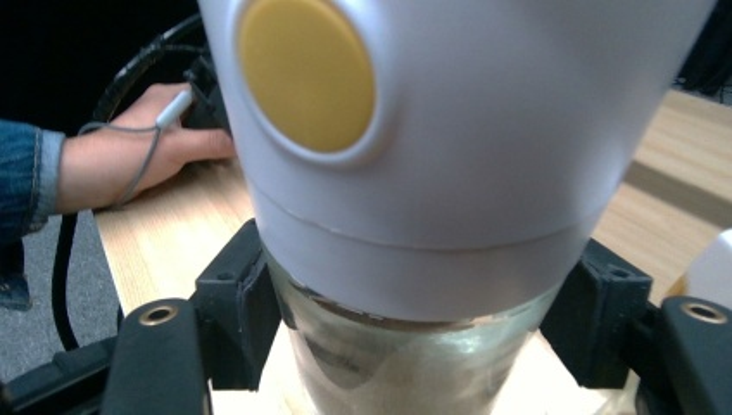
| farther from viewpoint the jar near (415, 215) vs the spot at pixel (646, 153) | The spot at pixel (646, 153). |
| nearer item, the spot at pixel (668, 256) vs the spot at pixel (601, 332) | The spot at pixel (601, 332). |
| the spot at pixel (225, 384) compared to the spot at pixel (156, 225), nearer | The spot at pixel (225, 384). |
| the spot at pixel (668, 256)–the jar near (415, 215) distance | 27.0 centimeters. |
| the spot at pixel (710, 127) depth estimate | 35.8 centimeters. |
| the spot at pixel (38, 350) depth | 88.0 centimeters. |
